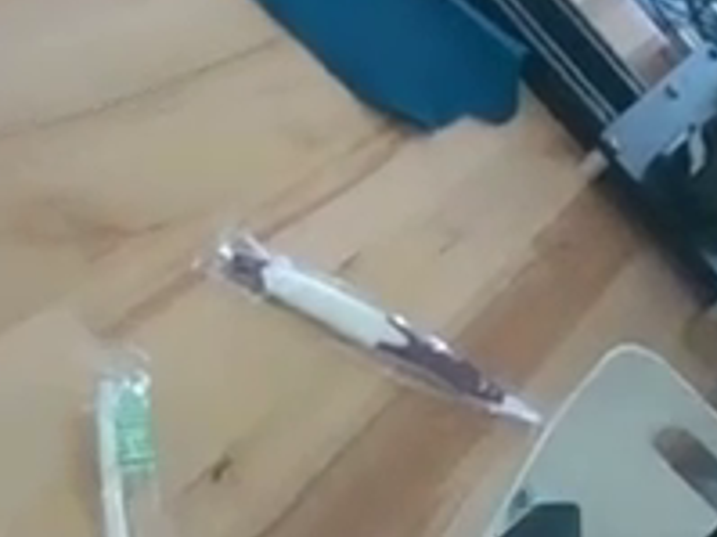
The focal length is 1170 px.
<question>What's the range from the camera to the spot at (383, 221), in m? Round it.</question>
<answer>0.50 metres</answer>
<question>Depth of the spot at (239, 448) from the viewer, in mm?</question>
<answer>399 millimetres</answer>
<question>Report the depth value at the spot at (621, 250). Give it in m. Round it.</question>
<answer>0.60 metres</answer>
